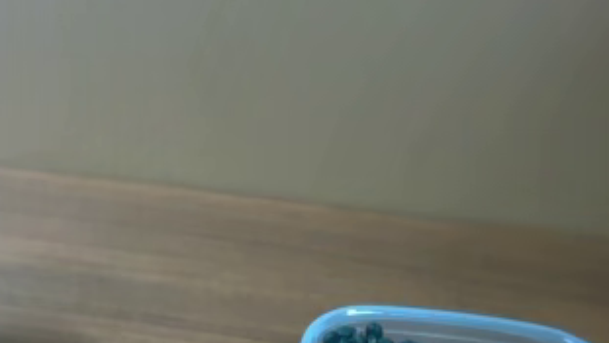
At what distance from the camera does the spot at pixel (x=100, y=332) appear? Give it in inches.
16.1 inches.
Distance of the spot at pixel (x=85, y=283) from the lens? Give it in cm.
46.2 centimetres.
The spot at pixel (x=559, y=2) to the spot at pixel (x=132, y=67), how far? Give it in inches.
15.3 inches.
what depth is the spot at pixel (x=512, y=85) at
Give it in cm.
58.9 centimetres.
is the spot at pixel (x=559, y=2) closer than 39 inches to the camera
Yes.
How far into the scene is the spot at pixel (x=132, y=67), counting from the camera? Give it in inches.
23.9 inches.
